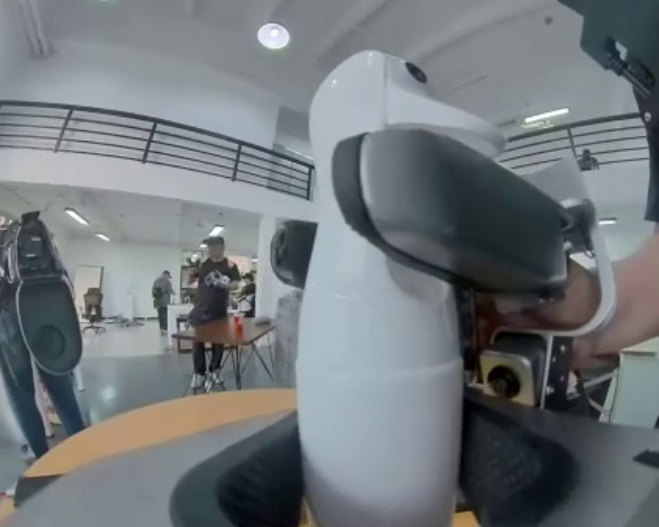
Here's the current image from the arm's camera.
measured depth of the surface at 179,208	4.96 m
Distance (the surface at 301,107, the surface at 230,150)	2.42 m
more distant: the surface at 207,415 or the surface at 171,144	the surface at 171,144
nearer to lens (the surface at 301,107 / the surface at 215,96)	the surface at 215,96
